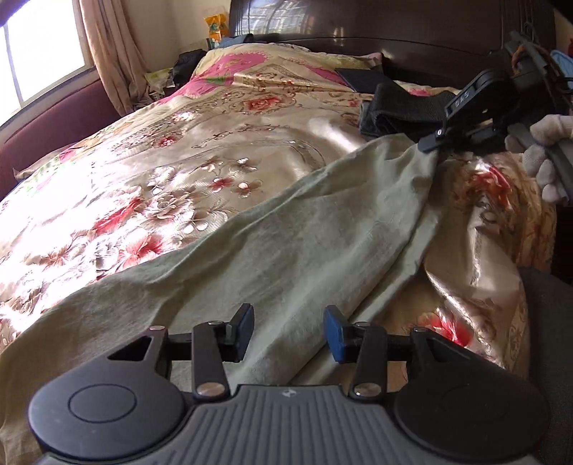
Checking the headboard at (394, 32) against the spot at pixel (102, 208), the one with less depth is the spot at pixel (102, 208).
Checking the pants at (286, 258) against the spot at pixel (109, 110), the one with less depth is the pants at (286, 258).
Checking the spot at pixel (112, 219) against the spot at pixel (143, 282), the one with less depth is the spot at pixel (143, 282).
Checking the spot at pixel (492, 378) against the spot at pixel (338, 186), the one with less depth is the spot at pixel (492, 378).
A straight line from the pants at (286, 258) to the headboard at (394, 32) would be 976 mm long.
The depth of the spot at pixel (294, 20) is 896 mm.
